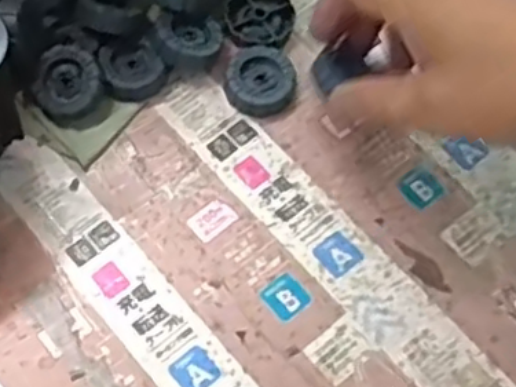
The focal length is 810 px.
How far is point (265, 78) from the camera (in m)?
0.447
